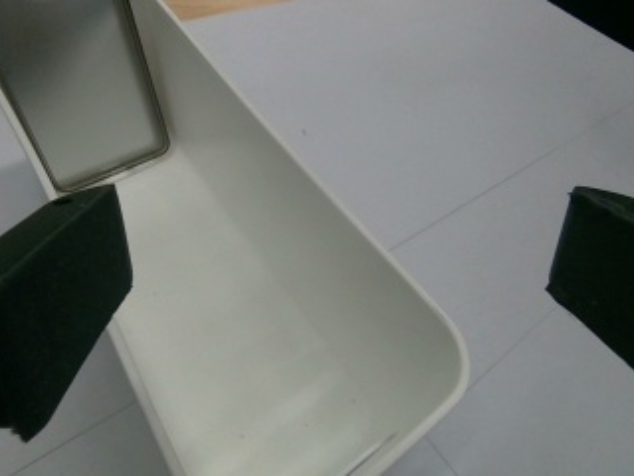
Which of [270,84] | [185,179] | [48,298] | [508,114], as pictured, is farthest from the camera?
[508,114]

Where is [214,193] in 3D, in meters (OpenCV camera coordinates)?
(-0.066, -0.029, 0.276)

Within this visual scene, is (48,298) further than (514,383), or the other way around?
(514,383)

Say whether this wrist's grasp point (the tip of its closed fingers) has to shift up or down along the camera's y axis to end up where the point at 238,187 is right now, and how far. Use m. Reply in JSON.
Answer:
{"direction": "up", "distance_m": 0.024}

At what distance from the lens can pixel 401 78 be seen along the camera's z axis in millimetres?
410

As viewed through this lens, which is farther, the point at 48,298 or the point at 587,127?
the point at 587,127

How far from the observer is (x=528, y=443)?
0.739 ft

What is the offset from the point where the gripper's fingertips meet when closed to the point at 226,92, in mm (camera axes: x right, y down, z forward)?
(-48, -67, 102)

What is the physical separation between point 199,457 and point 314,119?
0.840 feet

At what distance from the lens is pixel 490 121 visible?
393 millimetres

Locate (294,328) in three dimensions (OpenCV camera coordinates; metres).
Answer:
(-0.013, 0.050, 0.237)

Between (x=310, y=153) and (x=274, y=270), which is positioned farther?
(x=310, y=153)

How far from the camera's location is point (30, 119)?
23.6 centimetres

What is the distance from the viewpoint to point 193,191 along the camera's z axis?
281 mm

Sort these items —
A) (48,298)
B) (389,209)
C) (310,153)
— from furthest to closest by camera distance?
(310,153)
(389,209)
(48,298)

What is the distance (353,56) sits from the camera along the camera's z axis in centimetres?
41.8

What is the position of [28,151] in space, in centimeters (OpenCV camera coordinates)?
(-10.9, -3.2, 16.0)

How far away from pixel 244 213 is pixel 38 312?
0.19 m

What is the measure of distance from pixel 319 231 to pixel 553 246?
211 millimetres

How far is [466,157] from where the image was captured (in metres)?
0.36

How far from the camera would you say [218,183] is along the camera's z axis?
0.865 feet

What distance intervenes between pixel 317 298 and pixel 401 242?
9.6 centimetres

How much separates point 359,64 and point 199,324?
298 mm

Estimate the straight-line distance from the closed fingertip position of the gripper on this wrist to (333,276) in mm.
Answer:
92

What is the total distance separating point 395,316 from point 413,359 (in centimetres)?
1.9

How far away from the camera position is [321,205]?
0.18m

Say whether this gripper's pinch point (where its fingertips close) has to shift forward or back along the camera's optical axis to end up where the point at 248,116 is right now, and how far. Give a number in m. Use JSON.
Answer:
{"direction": "forward", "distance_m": 0.092}
